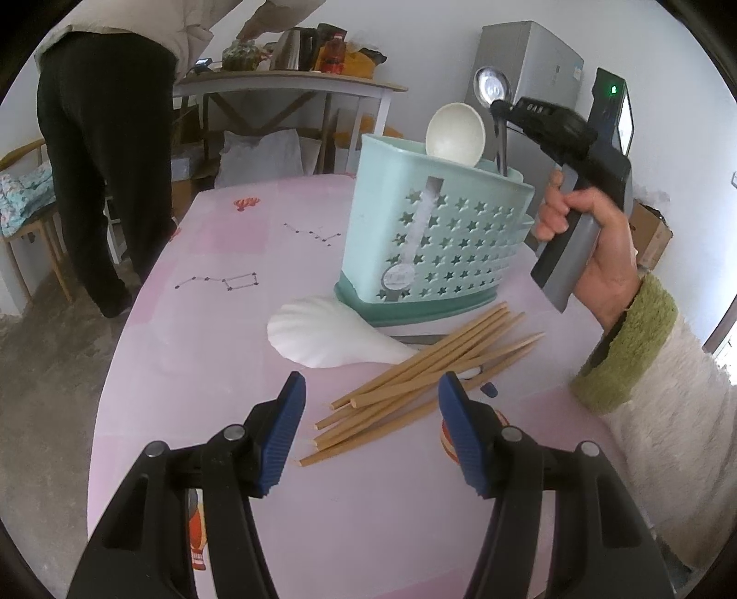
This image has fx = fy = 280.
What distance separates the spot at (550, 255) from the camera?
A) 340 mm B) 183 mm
B
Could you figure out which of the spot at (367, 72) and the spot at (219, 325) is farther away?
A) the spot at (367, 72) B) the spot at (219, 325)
A
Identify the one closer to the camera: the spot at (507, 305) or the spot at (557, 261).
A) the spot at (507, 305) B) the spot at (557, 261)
B
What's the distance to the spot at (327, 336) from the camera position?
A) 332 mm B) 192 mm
B
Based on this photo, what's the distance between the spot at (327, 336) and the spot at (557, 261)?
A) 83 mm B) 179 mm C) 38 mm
B
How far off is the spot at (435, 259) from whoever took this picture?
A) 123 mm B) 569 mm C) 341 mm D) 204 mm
D
